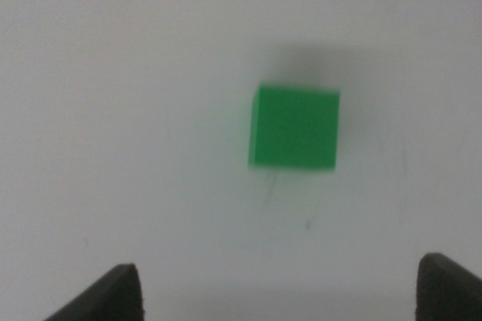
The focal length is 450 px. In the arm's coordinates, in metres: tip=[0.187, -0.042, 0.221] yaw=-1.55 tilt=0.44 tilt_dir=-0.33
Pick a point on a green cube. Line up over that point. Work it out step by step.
Green cube: pixel (294, 127)
Going straight down, the gripper lands at: (233, 238)
Gap right in the picture ≈ 0.034 m
Gap up in the picture ≈ 0.068 m
Picture right, in the arm's axes = (cos(yaw), sin(yaw)) = (cos(-1.55), sin(-1.55)) = (0.021, -1.000)
Picture up, in the arm's axes = (-sin(yaw), cos(yaw)) = (1.000, 0.021)
Move = gap right × picture right + gap up × picture up = 0.034 × (0.021, -1.000) + 0.068 × (1.000, 0.021) = (0.069, -0.033) m
New position = tip + move = (0.187, -0.042) + (0.069, -0.033) = (0.256, -0.075) m
Length of the move = √(0.069² + (-0.033)²) = 0.076 m
Already lined up (within 0.02 m)? 0.076 ≥ 0.02, so no
